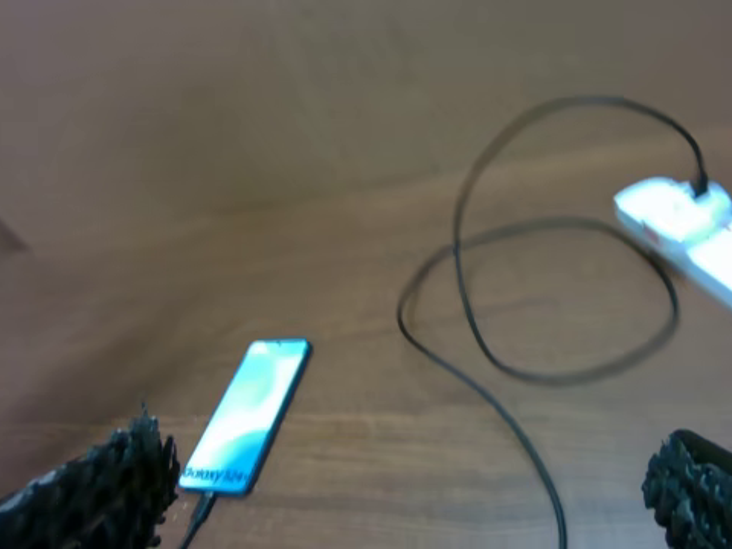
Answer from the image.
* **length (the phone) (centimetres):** 15.7
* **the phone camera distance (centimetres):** 42.6
